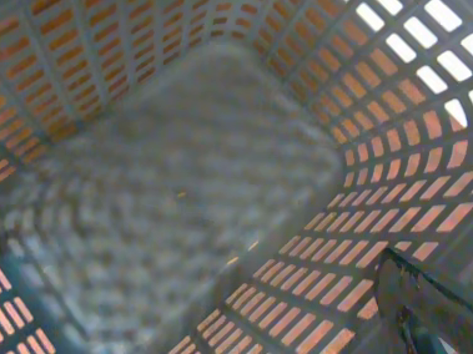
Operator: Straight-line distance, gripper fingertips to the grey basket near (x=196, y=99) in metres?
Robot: roughly 0.383 m
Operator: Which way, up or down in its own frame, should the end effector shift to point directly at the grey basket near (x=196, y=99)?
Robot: down
